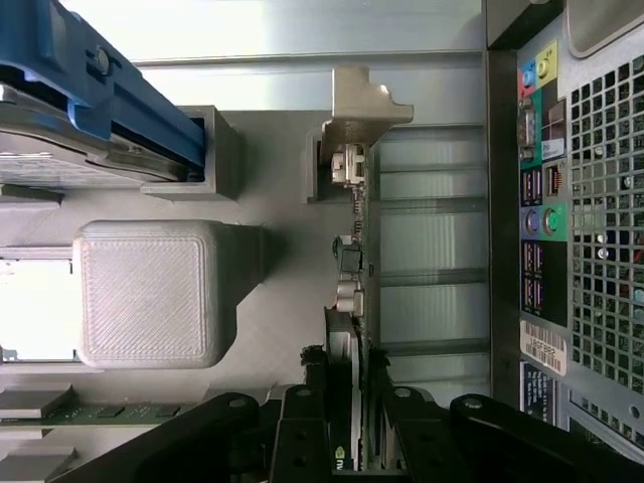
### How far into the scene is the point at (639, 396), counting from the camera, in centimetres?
13.1 cm

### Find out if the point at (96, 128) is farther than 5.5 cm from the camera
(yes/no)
yes

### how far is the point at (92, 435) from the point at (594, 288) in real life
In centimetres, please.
25.5 cm

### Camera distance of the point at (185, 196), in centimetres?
18.7 cm

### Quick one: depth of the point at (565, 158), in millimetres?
164 mm

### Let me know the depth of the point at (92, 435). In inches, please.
8.4 in

